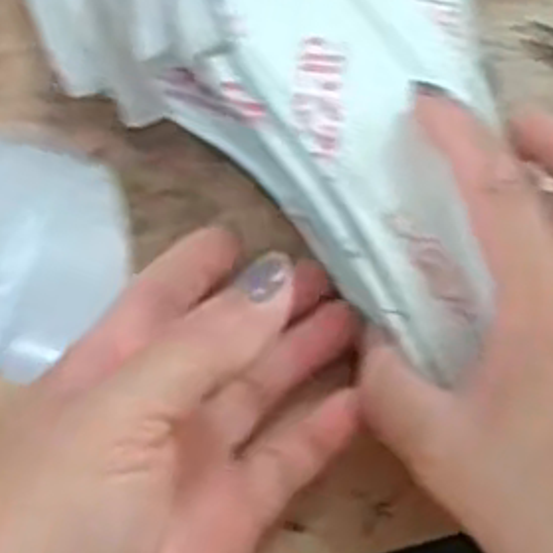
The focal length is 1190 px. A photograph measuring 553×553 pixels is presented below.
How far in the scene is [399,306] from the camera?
1.133 feet

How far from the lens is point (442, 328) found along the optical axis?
344 millimetres

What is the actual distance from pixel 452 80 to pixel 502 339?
9.3 centimetres

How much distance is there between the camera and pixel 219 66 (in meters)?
0.361

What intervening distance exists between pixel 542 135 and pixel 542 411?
0.089m

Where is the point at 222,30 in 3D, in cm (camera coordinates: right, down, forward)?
(-1.7, -7.6, 36.1)

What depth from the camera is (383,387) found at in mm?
338

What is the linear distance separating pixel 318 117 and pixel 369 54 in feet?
0.090

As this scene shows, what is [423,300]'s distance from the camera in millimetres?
345

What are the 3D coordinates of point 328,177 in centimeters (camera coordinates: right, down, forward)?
(1.5, -2.9, 35.2)

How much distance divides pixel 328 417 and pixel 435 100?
9.7 cm

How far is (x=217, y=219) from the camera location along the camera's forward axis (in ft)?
1.297

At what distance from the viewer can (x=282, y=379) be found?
367 mm

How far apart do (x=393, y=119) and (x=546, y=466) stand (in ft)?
0.369

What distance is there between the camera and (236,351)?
295 mm

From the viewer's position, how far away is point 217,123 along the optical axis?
38.9cm

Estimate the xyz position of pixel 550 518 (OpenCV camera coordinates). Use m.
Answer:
(0.069, 0.060, 0.304)
